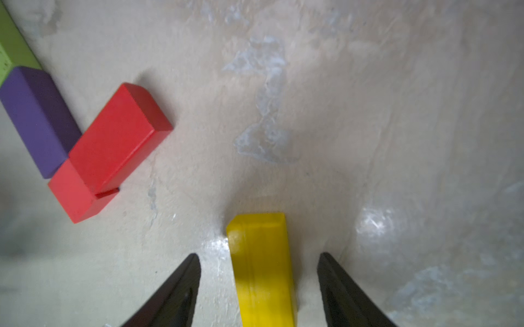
Prompt: Is the yellow block at (262, 268) left or right of the gripper, and by how much?
Response: 1 millimetre to the right

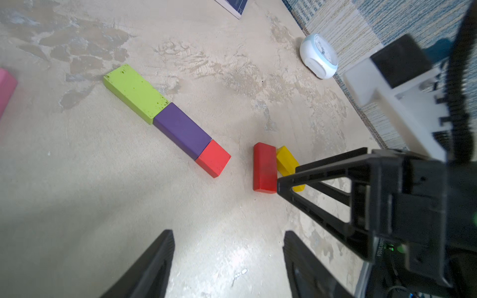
Prompt: Is the red block at (264, 167) left or right of the gripper, and by how much?
Response: 45 millimetres to the right

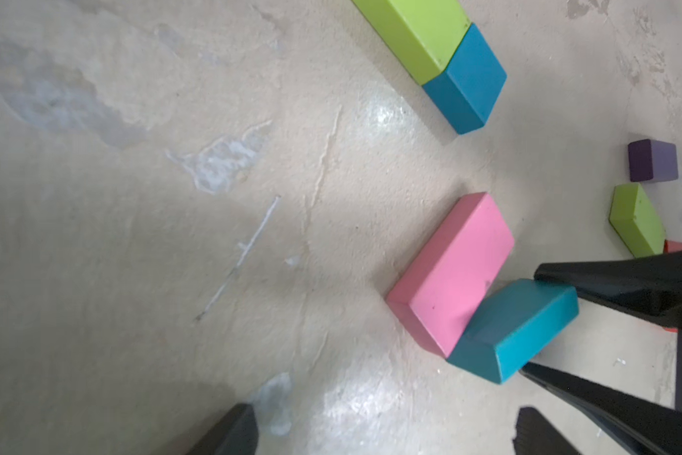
Prompt: Is the small lime block at (636, 219) left or right of the gripper, and by how much?
Response: 167 millimetres to the right

